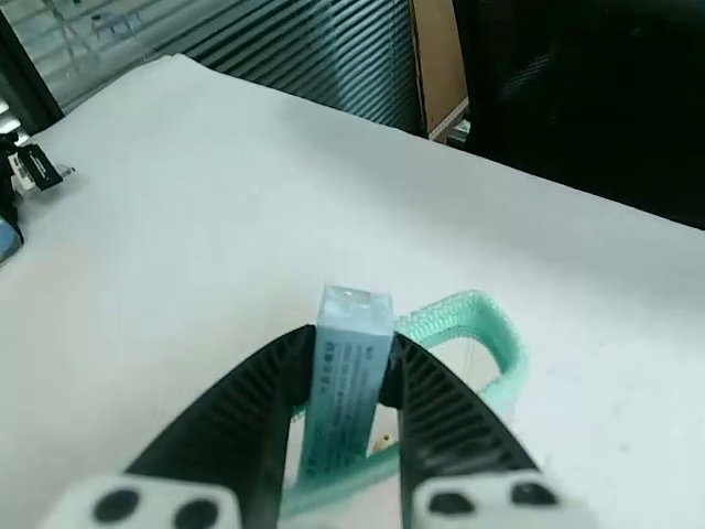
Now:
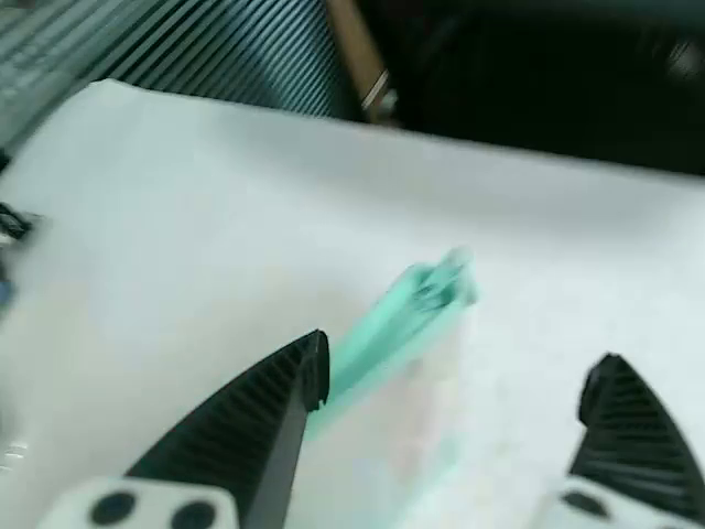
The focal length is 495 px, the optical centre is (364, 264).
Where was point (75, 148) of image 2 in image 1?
[129, 112]
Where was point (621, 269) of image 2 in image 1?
out of view
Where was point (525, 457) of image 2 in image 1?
out of view
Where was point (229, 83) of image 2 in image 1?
[299, 92]
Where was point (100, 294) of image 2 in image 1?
[112, 262]
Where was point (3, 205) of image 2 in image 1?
[37, 148]
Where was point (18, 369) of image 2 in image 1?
out of view
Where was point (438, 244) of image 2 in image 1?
[502, 283]
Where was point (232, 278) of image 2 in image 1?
[259, 273]
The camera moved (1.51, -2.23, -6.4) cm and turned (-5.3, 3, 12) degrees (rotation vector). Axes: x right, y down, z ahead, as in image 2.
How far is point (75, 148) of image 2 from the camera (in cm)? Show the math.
Match in image 1: (129, 112)
Lens distortion: small
Without the rotation = (129, 112) rotated by (5.3, -3, -12) degrees = (56, 114)
Disparity in y = 114 − 148 = -34 px
Pixels from centre = 114 − 264 = -150 px
Depth = (focal length × move down − pixels from centre × move ahead) ÷ disparity = (495 × (-2.23) − (-150) × (-6.4)) ÷ (-34) = (-1103.85 − 960) ÷ (-34) = -2063.85 ÷ (-34) = 60.7 cm
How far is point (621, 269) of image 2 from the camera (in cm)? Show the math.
Match in image 1: out of view, so can't triangulate
Depth by eye ≈ 40.1 cm
